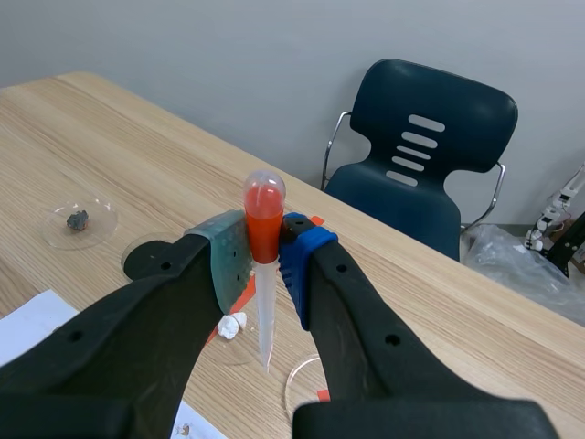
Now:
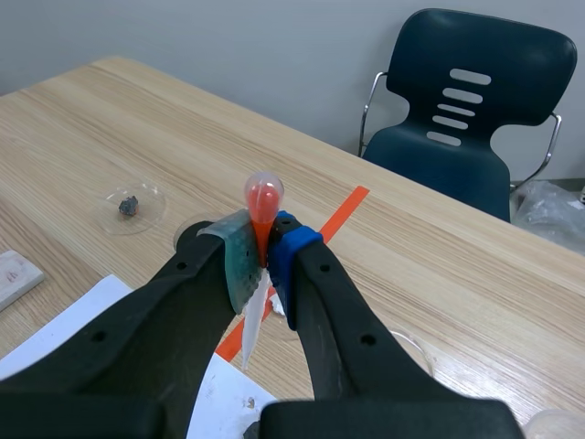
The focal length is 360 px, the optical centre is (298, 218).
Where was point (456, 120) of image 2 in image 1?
[413, 162]
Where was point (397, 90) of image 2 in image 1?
[360, 129]
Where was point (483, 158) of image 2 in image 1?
[436, 199]
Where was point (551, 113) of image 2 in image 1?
[496, 162]
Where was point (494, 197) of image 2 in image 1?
[445, 236]
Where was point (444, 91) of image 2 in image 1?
[403, 135]
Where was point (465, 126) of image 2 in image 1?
[422, 168]
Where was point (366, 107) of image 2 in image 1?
[330, 143]
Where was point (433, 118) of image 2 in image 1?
[393, 158]
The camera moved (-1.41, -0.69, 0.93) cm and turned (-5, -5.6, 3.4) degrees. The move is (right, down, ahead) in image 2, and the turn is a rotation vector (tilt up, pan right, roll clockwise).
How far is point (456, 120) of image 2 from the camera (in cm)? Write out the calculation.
Match in image 1: (413, 162)
Lens distortion: small
Corrected for the turn = (413, 162) rotated by (5, 5.6, -3.4) degrees = (451, 118)
Parallax in x = 451 − 456 = -5 px, too small to triangulate
Depth by eye ≈ 108.5 cm
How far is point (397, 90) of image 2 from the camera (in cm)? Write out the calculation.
Match in image 1: (360, 129)
Lens distortion: small
Corrected for the turn = (360, 129) rotated by (5, 5.6, -3.4) degrees = (392, 88)
Parallax in x = 392 − 397 = -5 px, too small to triangulate
Depth by eye ≈ 106.6 cm
